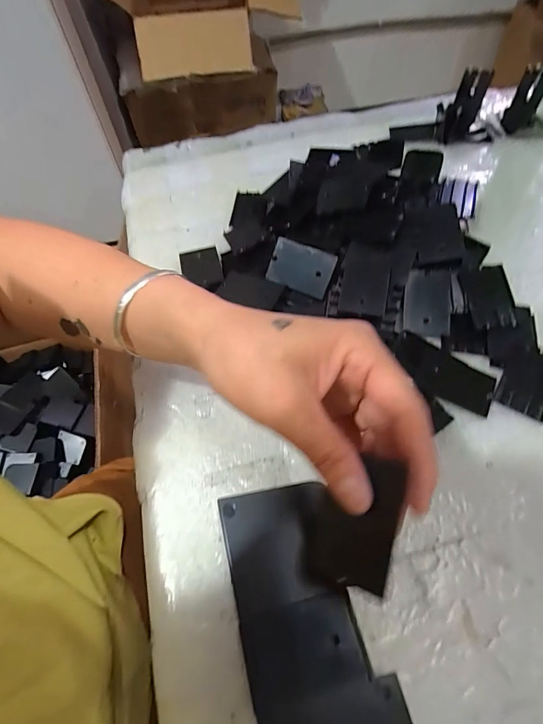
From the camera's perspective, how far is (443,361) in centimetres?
29.3

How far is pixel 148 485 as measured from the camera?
26.5cm

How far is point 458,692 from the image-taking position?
7.99 inches

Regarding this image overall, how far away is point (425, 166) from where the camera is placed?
386 mm

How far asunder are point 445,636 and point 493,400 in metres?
0.154

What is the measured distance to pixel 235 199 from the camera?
0.423m

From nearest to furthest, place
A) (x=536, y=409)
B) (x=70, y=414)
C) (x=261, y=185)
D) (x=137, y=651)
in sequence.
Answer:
1. (x=536, y=409)
2. (x=137, y=651)
3. (x=261, y=185)
4. (x=70, y=414)

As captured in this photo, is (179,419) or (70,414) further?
(70,414)

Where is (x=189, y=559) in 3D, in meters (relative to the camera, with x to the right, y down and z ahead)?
(-0.050, 0.122, 0.239)

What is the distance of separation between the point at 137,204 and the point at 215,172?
0.316 feet

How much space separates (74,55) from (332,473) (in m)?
1.371

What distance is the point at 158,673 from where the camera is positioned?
21.2cm

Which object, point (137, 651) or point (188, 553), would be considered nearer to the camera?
point (188, 553)

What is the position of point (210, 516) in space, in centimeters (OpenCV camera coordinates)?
(-4.0, 10.2, 25.3)

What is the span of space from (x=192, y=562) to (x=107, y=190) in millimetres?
1515

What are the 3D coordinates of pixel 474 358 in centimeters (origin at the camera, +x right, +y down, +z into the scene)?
(15.7, -0.3, 29.8)

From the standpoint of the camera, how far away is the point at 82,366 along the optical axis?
1.002m

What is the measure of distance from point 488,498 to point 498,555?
3.3 centimetres

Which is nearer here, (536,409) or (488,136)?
(536,409)

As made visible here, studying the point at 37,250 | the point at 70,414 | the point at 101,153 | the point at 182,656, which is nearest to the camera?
the point at 182,656

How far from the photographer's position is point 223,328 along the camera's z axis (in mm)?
182

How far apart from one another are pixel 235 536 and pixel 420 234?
0.276 meters

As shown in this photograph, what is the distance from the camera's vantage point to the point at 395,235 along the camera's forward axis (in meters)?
0.322
